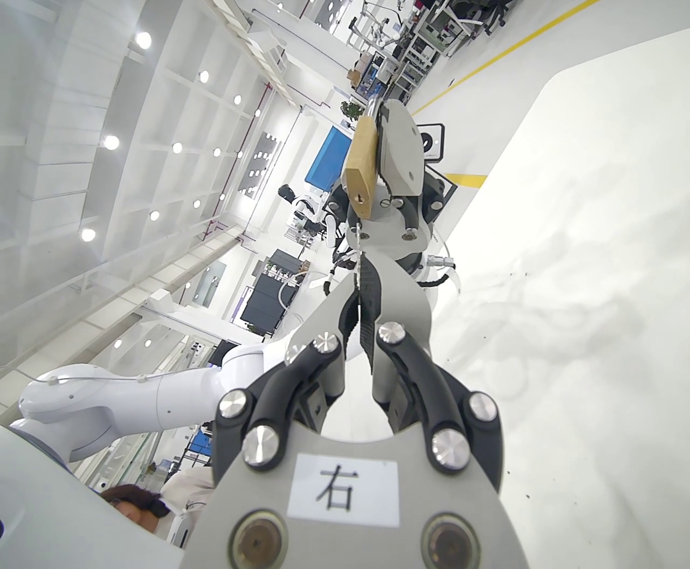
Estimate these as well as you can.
How far off is the surface at (622, 151) from whoever took this picture, in centimetres? Use a full sentence.
The surface at (622, 151) appears at a camera distance of 27.5 cm.
So how far away from us is the surface at (489, 507) in this picture, in centimetres? Use a full sentence.
The distance from the camera to the surface at (489, 507) is 5.0 cm.
Where along the depth axis is the surface at (628, 338), counting from the camera, in centimetres? Use a full sentence.
From where the picture was taken, the surface at (628, 338) is about 19.7 cm away.
Work out how far the surface at (628, 338) is from the surface at (473, 423). Report lengths in centimetres. Use a full sentence.
The segment joining the surface at (628, 338) and the surface at (473, 423) has a length of 23.3 cm.
Let me know the depth of the surface at (530, 262). Report lengths in centimetres. Use a full sentence.
The surface at (530, 262) sits 32.9 cm from the camera.
How far from the camera would you say the surface at (556, 335) is, in centimetres? Use a full sentence.
From where the picture was taken, the surface at (556, 335) is about 25.5 cm away.
How far does the camera sit from the surface at (571, 131), in centimetres? Use a full sentence.
The distance from the camera to the surface at (571, 131) comes out to 36.2 cm.
How far does the surface at (489, 507) sit from the surface at (622, 151), in centimetres? Use a full sentence.
The estimated distance from the surface at (489, 507) to the surface at (622, 151) is 41.4 cm.
